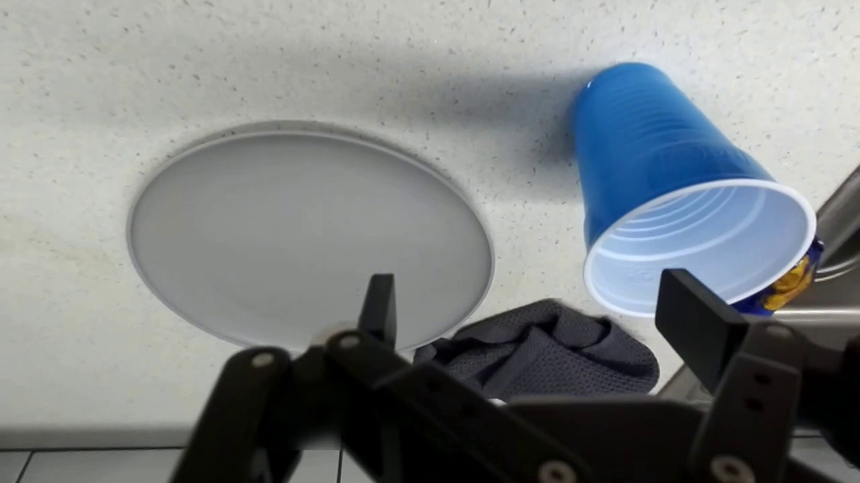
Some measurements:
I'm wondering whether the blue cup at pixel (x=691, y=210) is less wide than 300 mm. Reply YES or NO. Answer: YES
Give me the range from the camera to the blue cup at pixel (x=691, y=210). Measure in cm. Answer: 26.1
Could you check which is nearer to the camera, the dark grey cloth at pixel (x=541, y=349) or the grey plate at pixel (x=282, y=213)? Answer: grey plate
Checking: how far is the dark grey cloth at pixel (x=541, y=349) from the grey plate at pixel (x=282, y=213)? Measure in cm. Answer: 24.9
